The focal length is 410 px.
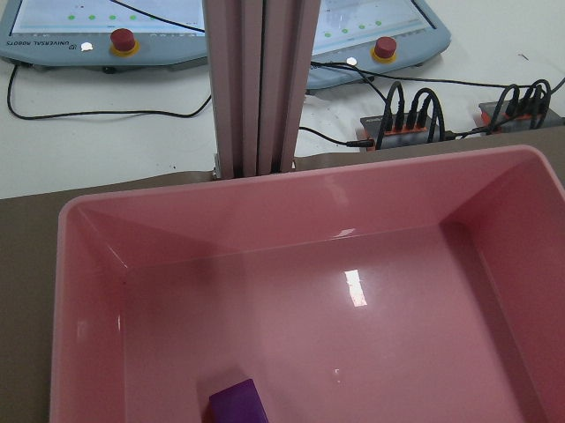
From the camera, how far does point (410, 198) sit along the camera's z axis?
1.046 feet

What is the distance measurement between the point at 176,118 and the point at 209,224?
29.4 cm

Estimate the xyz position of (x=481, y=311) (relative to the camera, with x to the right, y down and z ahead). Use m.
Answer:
(0.163, 0.080, 0.337)

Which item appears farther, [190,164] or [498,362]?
[190,164]

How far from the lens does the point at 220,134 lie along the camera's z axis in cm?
29.6

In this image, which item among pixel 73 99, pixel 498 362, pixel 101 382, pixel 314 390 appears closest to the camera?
pixel 101 382

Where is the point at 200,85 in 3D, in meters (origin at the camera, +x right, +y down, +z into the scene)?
(-0.114, -0.178, 0.571)

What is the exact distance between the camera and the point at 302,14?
0.223 meters

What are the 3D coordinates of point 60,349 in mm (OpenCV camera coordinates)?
(-113, 69, 207)

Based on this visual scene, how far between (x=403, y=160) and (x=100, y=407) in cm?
24.5

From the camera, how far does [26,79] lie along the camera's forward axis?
55.3 centimetres

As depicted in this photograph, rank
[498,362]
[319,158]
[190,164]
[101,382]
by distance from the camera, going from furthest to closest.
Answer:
[190,164], [319,158], [498,362], [101,382]

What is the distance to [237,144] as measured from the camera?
31.2 centimetres

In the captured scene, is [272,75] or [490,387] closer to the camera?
[272,75]

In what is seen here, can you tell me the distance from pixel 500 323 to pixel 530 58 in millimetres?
514

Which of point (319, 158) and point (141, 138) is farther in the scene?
point (141, 138)

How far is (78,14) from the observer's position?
0.576 metres

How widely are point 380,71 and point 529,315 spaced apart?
383 millimetres

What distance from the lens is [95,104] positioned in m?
0.543

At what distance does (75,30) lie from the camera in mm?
560

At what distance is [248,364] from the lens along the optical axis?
11.96 inches

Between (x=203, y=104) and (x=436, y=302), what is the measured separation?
1.277 feet

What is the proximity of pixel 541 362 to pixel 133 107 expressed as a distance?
0.523m
